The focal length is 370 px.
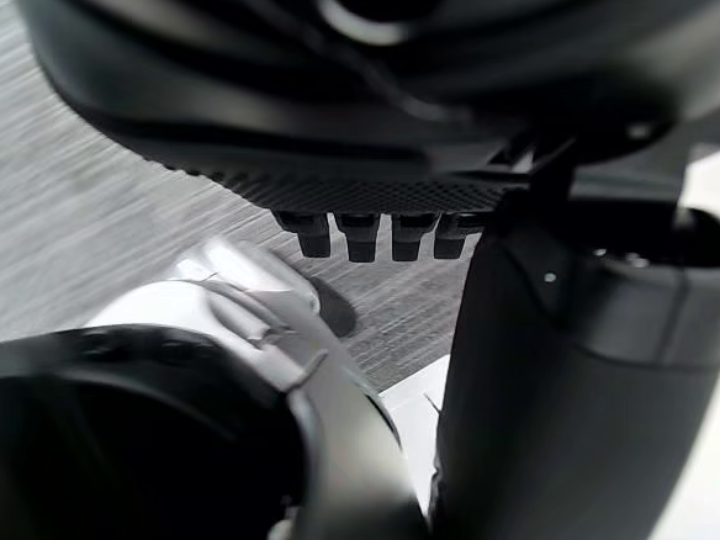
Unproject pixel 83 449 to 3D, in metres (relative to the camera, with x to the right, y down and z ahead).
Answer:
(-0.054, 0.035, 0.074)

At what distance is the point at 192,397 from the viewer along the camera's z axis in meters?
0.081

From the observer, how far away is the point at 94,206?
58.6cm

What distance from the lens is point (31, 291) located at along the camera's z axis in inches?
22.77

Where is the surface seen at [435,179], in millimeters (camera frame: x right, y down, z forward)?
(13, -15, 61)

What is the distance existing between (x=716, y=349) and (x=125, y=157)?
27.46 inches

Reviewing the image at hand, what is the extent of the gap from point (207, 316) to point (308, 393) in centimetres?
5.9

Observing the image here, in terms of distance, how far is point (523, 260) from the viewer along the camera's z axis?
0.171ft

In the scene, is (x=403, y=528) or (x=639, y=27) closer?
(x=639, y=27)

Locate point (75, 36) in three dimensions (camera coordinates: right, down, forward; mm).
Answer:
(-31, -25, 44)

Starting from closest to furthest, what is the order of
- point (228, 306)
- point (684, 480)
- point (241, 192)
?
point (241, 192), point (228, 306), point (684, 480)

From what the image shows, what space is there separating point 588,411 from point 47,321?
2.404 feet

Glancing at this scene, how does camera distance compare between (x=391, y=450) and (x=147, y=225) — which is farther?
(x=147, y=225)

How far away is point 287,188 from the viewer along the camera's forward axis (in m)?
0.071

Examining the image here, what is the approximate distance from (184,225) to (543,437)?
2.064 feet

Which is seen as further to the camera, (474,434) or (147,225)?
(147,225)

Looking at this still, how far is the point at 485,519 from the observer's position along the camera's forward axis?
0.058 metres

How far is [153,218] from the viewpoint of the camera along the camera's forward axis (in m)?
0.595

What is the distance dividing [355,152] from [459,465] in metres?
0.057

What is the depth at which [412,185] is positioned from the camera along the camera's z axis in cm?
6.5

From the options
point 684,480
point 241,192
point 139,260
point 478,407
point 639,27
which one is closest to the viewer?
point 639,27

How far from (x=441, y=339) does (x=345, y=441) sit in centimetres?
57.1

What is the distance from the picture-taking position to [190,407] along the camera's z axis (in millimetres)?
80
